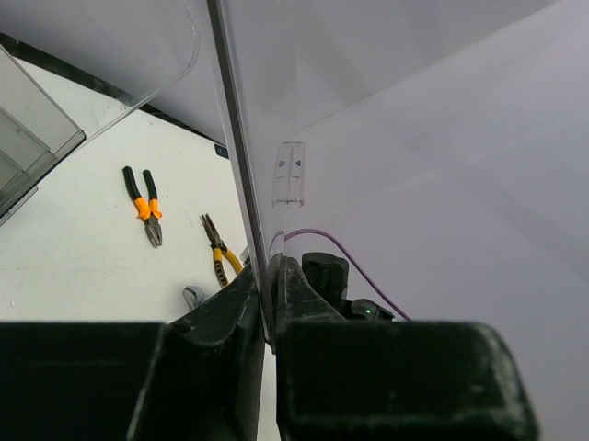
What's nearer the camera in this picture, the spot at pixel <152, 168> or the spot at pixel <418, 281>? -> It's the spot at pixel <152, 168>.
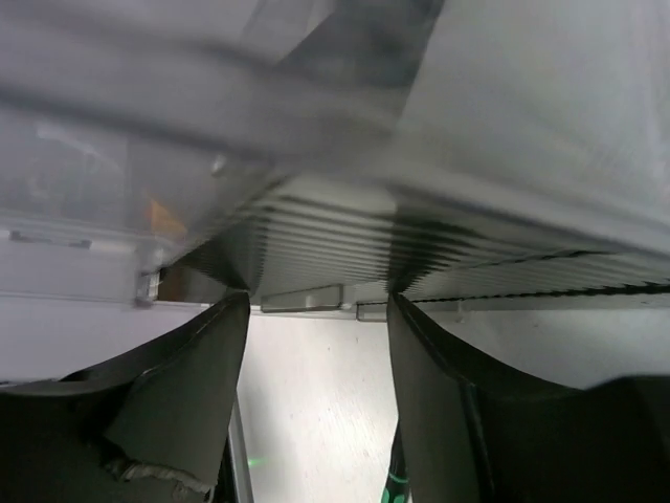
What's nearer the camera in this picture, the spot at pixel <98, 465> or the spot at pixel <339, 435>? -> It's the spot at pixel <98, 465>.
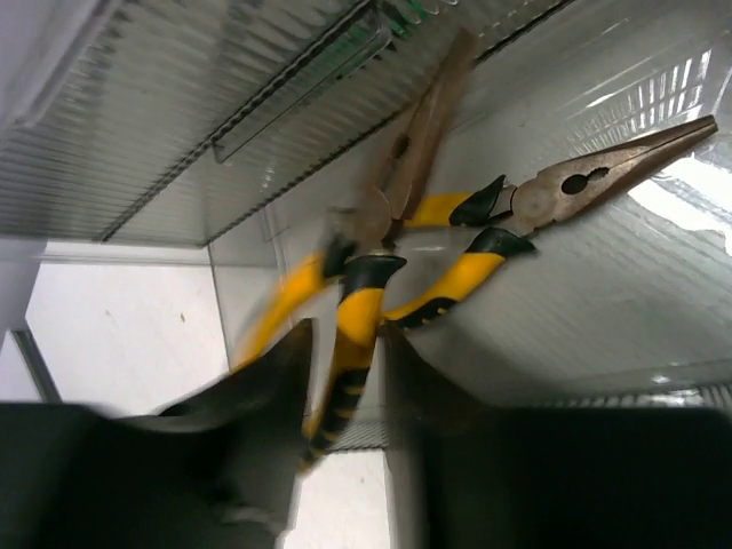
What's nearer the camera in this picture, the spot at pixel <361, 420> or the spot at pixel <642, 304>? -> It's the spot at pixel <642, 304>.
